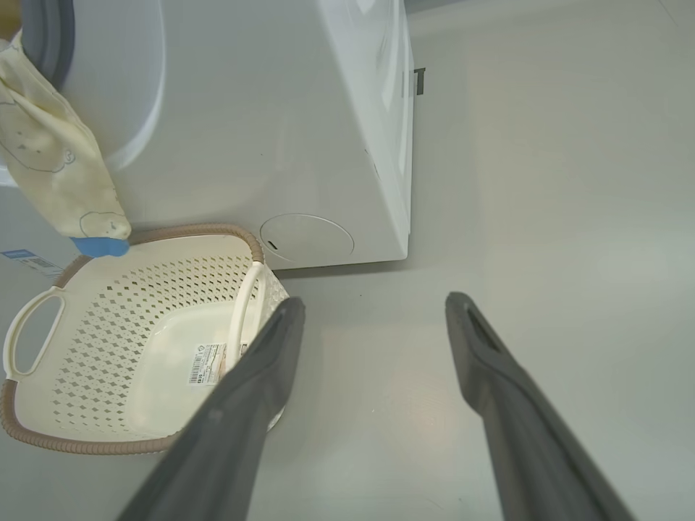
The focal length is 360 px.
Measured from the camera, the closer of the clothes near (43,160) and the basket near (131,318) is the clothes.
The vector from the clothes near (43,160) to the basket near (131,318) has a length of 0.250 metres.
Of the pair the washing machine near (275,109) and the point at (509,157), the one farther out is the point at (509,157).
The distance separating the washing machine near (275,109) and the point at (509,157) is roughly 0.390 metres.
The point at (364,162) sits 0.324 metres from the camera.
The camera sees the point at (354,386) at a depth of 0.418 metres.
